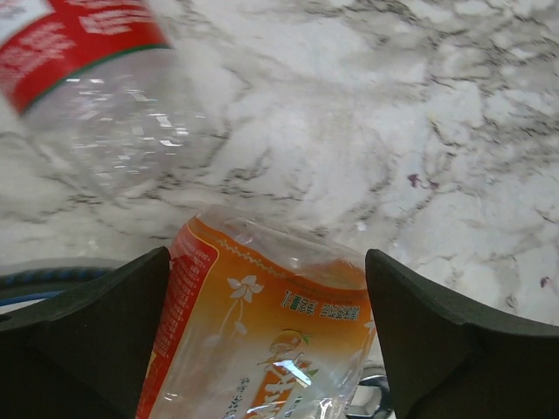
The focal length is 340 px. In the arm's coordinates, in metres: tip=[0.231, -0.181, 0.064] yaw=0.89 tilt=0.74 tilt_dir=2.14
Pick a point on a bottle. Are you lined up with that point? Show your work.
Bottle: pixel (88, 65)
Where the gripper would land if lowered straight down: (266, 257)
Offset right in the image ≈ -0.061 m
Offset up in the image ≈ 0.073 m
Image right, in the arm's axes = (cos(yaw), sin(yaw)) = (cos(0.89), sin(0.89)) = (0.629, 0.777)
Image up, in the arm's axes = (-sin(yaw), cos(yaw)) = (-0.777, 0.629)
Move = offset right · image right + offset up · image up = -0.061 · (0.629, 0.777) + 0.073 · (-0.777, 0.629) = (-0.095, -0.001) m
New position = tip + move = (0.231, -0.181) + (-0.095, -0.001) = (0.136, -0.182) m
Length of the move = √((-0.095)² + (-0.001)²) = 0.095 m
Lined up (within 0.02 m)? 0.095 ≥ 0.02, so no
